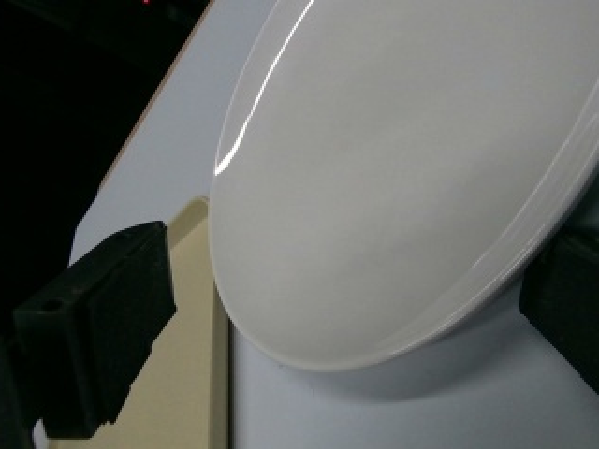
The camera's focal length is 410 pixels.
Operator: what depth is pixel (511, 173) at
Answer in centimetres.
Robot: The camera is 10.5 centimetres from pixel (511, 173).
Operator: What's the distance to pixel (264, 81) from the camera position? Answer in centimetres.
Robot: It's 22.9 centimetres away.
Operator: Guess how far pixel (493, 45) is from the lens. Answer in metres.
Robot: The camera is 0.122 metres from pixel (493, 45).
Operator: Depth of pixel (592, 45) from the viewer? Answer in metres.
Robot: Roughly 0.094 metres from the viewpoint.
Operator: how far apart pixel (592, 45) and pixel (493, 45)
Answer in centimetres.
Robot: 3.2 centimetres or so.
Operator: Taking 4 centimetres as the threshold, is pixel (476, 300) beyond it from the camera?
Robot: yes
